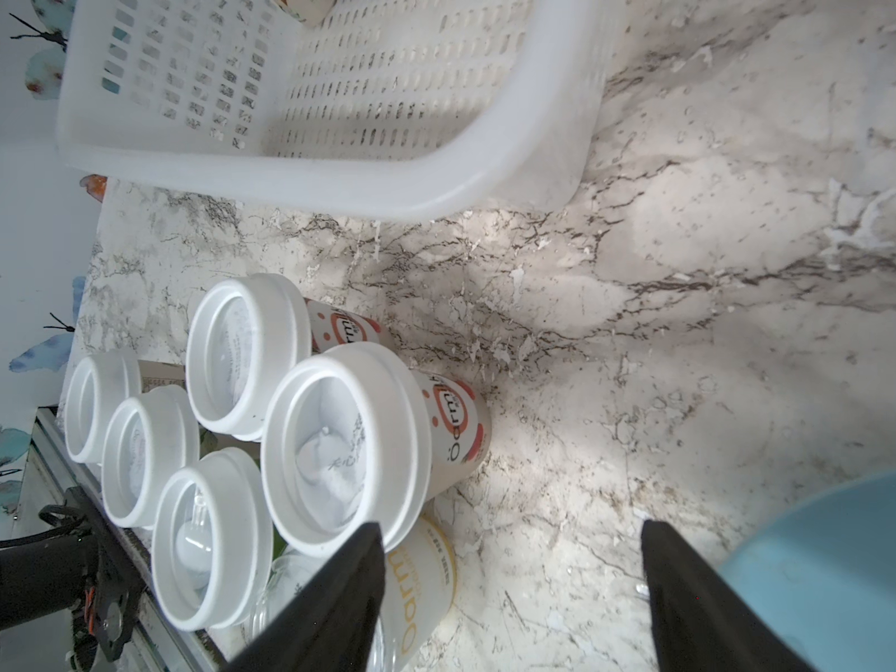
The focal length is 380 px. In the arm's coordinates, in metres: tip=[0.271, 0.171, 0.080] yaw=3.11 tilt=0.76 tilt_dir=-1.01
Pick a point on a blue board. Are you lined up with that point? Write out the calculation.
Blue board: at (895, 569)
Spot straight below the gripper: (588, 485)
Offset right in the image ≈ 0.094 m
Offset up in the image ≈ -0.011 m
Image right, in the arm's axes = (cos(yaw), sin(yaw)) = (cos(3.11), sin(3.11)) = (-1.000, 0.032)
Image up, in the arm's axes = (-sin(yaw), cos(yaw)) = (-0.032, -1.000)
Move = offset right × image right + offset up × image up = 0.094 × (-1.000, 0.032) + (-0.011) × (-0.032, -1.000) = (-0.094, 0.014) m
Target = tip + move = (0.271, 0.171) + (-0.094, 0.014) = (0.177, 0.185) m
Length of the move = √((-0.094)² + 0.014²) = 0.095 m
Lined up (within 0.02 m)? 0.095 ≥ 0.02, so no
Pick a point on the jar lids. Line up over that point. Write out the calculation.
Jar lids: at (342, 441)
Spot straight below the gripper: (588, 485)
Offset right in the image ≈ -0.080 m
Offset up in the image ≈ 0.017 m
Image right, in the arm's axes = (cos(yaw), sin(yaw)) = (cos(3.11), sin(3.11)) = (-1.000, 0.032)
Image up, in the arm's axes = (-sin(yaw), cos(yaw)) = (-0.032, -1.000)
Move = offset right × image right + offset up × image up = -0.080 × (-1.000, 0.032) + 0.017 × (-0.032, -1.000) = (0.079, -0.020) m
Target = tip + move = (0.271, 0.171) + (0.079, -0.020) = (0.350, 0.151) m
Length of the move = √(0.079² + (-0.020)²) = 0.081 m
Lined up before the move (within 0.02 m)? 0.081 ≥ 0.02, so no
